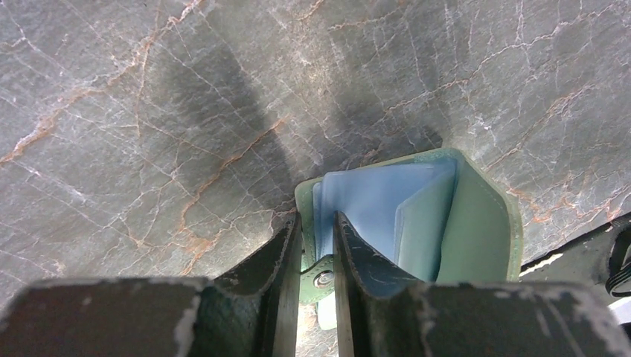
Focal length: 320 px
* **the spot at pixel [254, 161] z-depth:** 5.2 in.
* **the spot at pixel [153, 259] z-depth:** 5.5 in.
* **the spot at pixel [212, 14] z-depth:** 4.0 in.
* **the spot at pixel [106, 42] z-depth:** 3.9 in.
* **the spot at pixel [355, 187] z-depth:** 5.7 in.
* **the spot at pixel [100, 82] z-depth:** 4.1 in.
